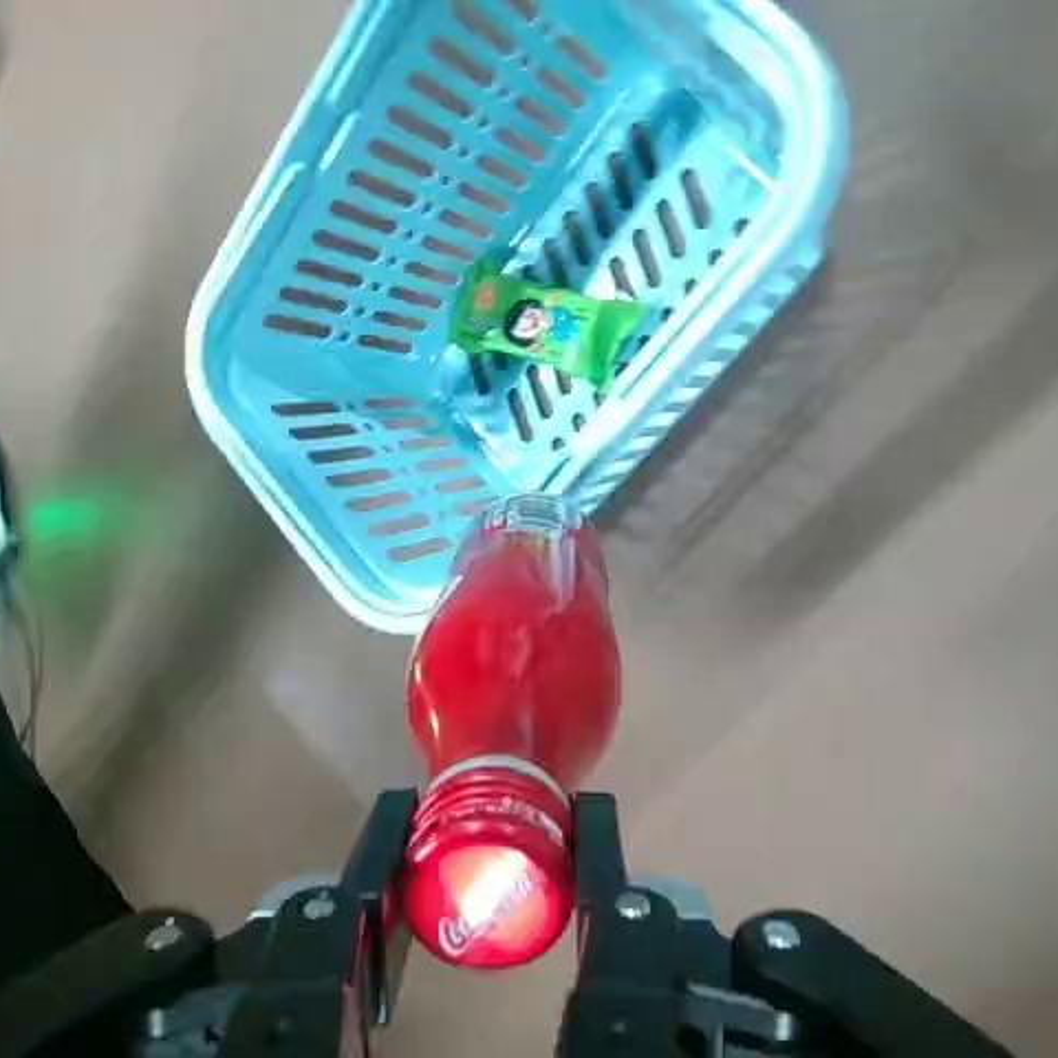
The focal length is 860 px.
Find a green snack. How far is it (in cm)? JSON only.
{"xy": [571, 331], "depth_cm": 50.8}
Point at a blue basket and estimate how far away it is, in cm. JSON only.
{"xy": [649, 148], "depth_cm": 51.2}
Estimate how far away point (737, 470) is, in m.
0.510
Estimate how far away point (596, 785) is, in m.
0.580
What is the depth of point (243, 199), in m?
0.682
